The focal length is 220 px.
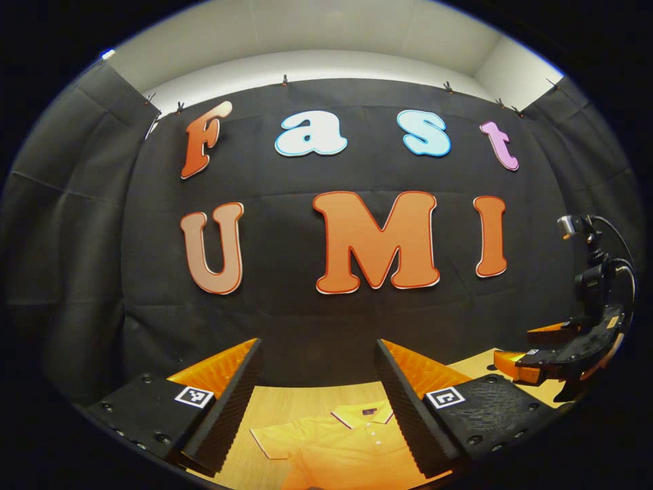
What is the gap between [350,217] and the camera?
1.954 feet

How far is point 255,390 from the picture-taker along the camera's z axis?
1.708 feet

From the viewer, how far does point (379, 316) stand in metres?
0.60

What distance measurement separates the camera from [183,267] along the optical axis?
61.6cm

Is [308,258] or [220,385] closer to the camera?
[220,385]

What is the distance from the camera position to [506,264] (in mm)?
553

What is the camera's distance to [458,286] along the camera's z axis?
0.58m

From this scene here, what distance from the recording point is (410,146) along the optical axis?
2.050ft

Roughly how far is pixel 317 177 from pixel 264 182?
0.16 m

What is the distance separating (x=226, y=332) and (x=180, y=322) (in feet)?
0.56

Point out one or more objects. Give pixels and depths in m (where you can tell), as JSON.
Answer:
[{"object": "shirt", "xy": [347, 446]}, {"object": "bench", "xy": [293, 402], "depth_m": 0.467}]

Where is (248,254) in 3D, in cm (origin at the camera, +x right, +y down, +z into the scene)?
(-22.3, 2.9, 59.4)

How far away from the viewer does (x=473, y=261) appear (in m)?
0.58

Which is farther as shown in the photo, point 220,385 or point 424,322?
point 424,322

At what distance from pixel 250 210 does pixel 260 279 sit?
0.756ft

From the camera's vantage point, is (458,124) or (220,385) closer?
(220,385)

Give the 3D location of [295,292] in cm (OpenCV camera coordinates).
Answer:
(-8.6, 15.2, 58.7)

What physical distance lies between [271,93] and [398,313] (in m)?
1.08
